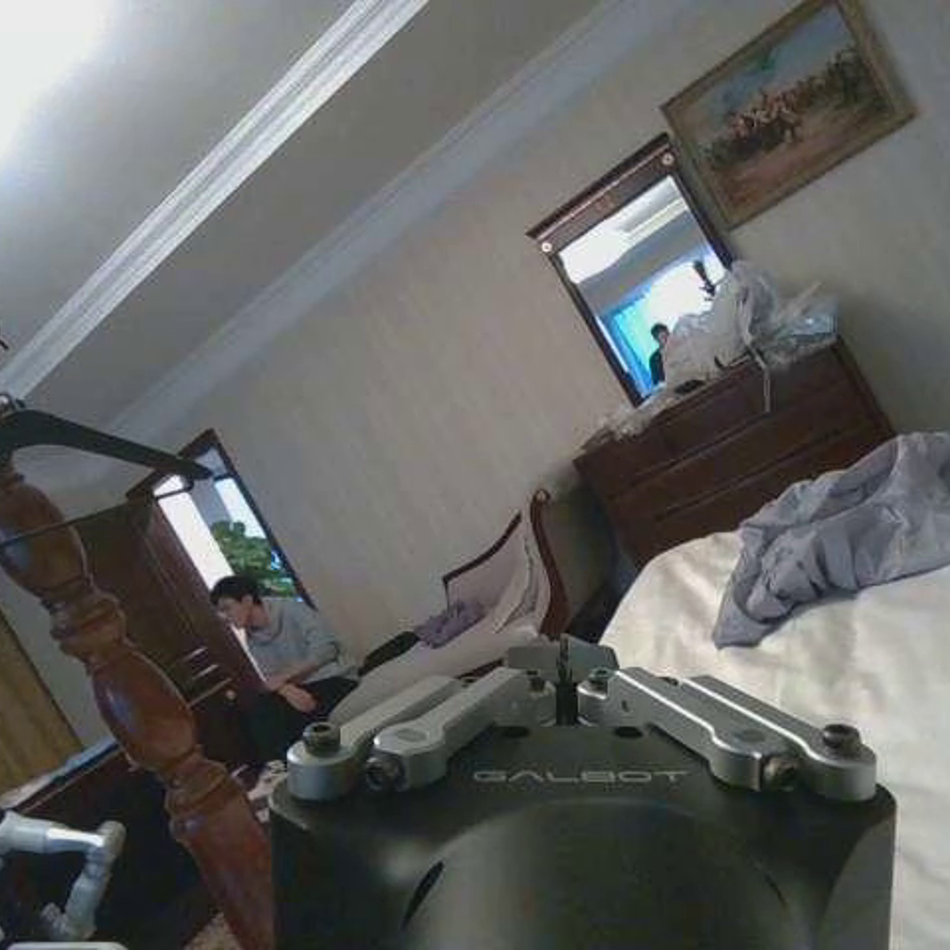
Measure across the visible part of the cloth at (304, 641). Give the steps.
Physical size ≈ 45.9 cm
Endpoints: (247, 633), (339, 647)
Apparent size = √((339 − 247)² + (647 − 633)²) = 93 px
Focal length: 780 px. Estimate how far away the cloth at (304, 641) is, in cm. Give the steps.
Depth = focal length × physical size ÷ apparent size = 780 × 45.9 ÷ 93 = 385.0 cm
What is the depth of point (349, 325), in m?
4.21
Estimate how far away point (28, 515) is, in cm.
86.9
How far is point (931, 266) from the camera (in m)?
3.12
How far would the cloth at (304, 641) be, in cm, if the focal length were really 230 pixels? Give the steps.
Depth = focal length × physical size ÷ apparent size = 230 × 45.9 ÷ 93 = 113.5 cm
